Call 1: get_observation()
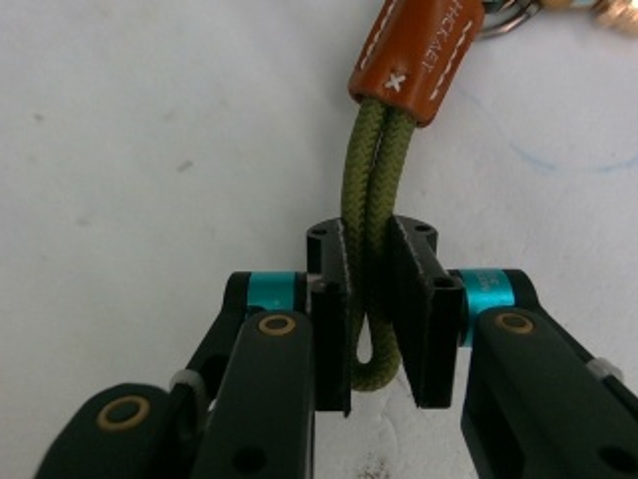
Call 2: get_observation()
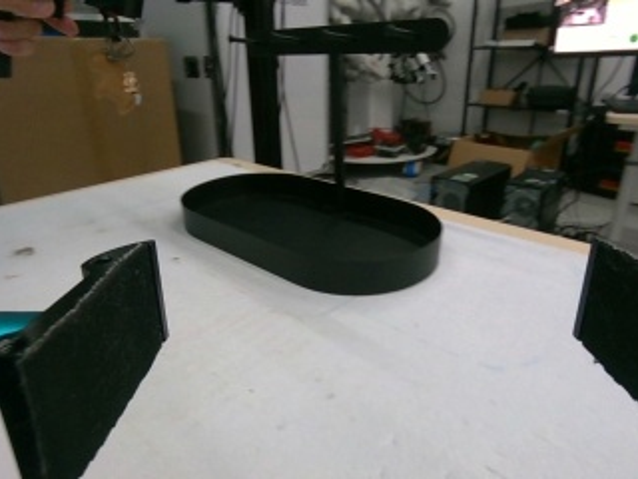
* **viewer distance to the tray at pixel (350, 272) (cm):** 32.4
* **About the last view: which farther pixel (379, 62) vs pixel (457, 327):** pixel (379, 62)
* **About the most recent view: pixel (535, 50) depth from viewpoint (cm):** 280.0
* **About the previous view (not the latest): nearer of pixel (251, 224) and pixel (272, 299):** pixel (272, 299)
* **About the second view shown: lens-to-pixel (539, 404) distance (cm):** 22.6
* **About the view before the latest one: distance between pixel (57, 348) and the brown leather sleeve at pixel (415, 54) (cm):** 12.2
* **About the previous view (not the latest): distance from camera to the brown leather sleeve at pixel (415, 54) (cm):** 8.7
